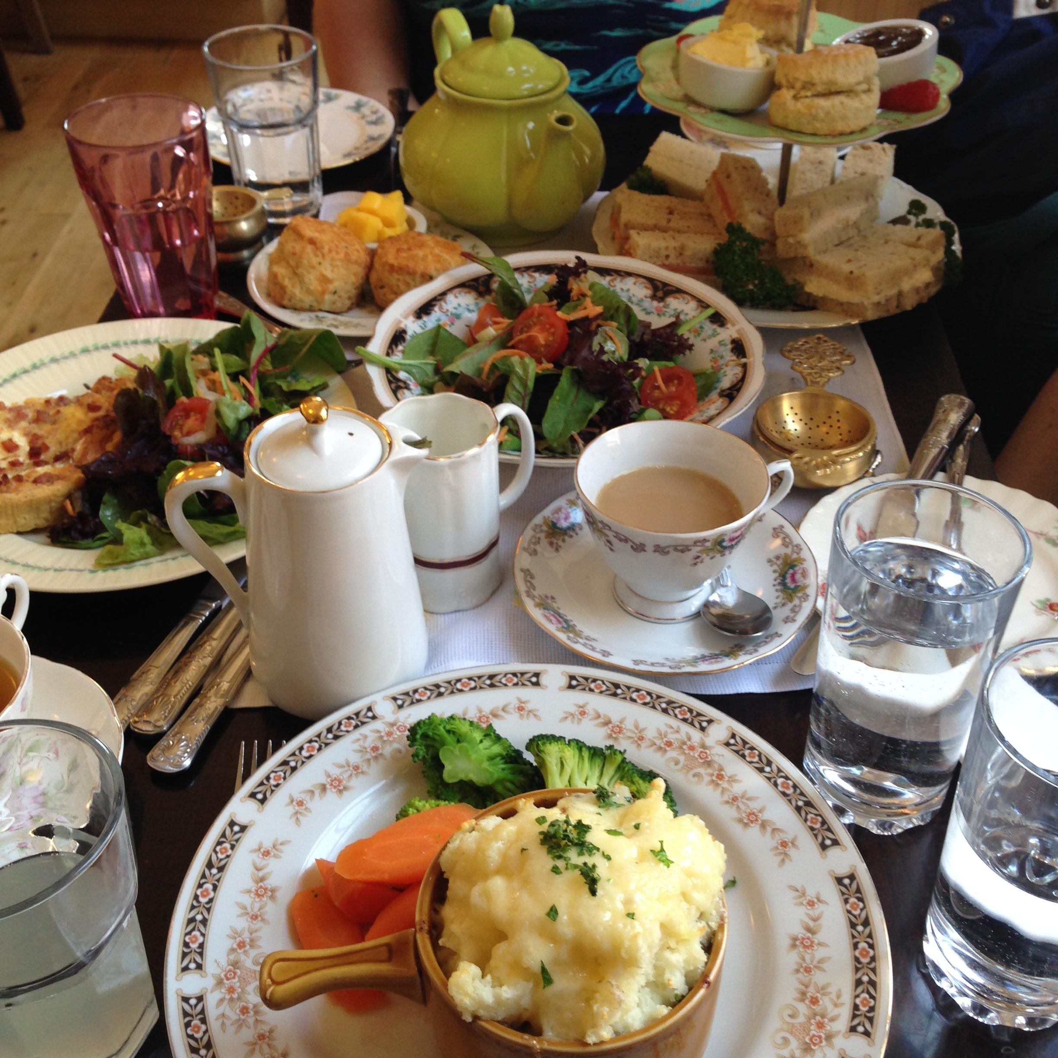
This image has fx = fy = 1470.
Of the oval serving platter at (x=618, y=275) and the glass of water at (x=906, y=643), the lower depth value goes to the glass of water.
The pink plastic cup at (x=150, y=200) and pixel (x=521, y=132) sit about 243 mm from each other.
Looking through the camera, the white teapot at (x=320, y=556) is about 651 mm away.
The pink plastic cup at (x=150, y=200) has a depth from the camera of 917 mm.
In camera coordinates, the floral saucer at (x=637, y=642) has a depth of 732 mm.
